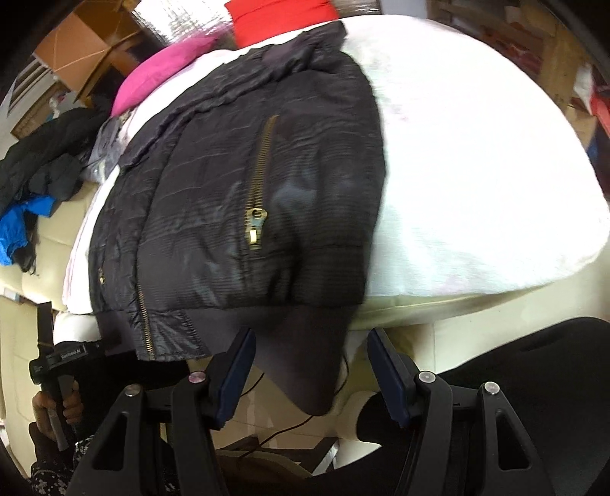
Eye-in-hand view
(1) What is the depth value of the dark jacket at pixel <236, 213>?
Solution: 174 mm
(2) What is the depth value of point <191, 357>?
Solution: 235 mm
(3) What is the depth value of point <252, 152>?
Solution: 183 mm
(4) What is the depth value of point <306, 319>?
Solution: 157 mm
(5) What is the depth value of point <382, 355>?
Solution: 93 mm
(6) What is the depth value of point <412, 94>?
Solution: 176 mm
